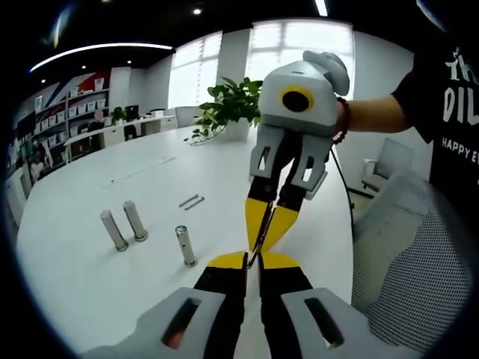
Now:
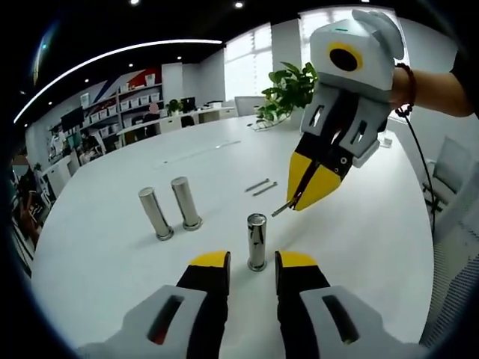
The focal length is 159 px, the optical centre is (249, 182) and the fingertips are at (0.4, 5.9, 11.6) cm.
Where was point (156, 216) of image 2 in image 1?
[115, 233]
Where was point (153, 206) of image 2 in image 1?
[112, 225]
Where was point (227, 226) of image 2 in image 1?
[166, 236]
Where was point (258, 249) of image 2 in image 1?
[186, 249]
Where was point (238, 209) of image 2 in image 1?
[174, 221]
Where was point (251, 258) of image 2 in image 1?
[184, 257]
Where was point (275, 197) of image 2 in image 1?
[203, 212]
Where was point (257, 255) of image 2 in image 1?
[188, 254]
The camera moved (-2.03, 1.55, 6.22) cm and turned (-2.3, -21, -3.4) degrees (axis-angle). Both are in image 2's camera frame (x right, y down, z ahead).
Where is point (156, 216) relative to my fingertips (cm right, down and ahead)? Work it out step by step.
Same point in image 1: (115, 233)
Lens distortion: too large to triangulate
Depth ≈ 15.3 cm
Right of the camera ≈ -10.3 cm
Down from the camera ≈ 3.9 cm
From the fingertips = (right, down, depth) - fingertips = (-10.3, 3.9, 15.3) - (0.4, 5.9, 11.6) = (-10.7, -2.0, 3.7) cm
Would the fingertips close on that exact spot? no
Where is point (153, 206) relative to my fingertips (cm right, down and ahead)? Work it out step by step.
Same point in image 1: (112, 225)
Lens distortion: too large to triangulate
Depth ≈ 14.8 cm
Right of the camera ≈ -10.3 cm
Down from the camera ≈ 2.7 cm
From the fingertips = (right, down, depth) - fingertips = (-10.3, 2.7, 14.8) - (0.4, 5.9, 11.6) = (-10.7, -3.2, 3.2) cm
Would the fingertips close on that exact spot? no
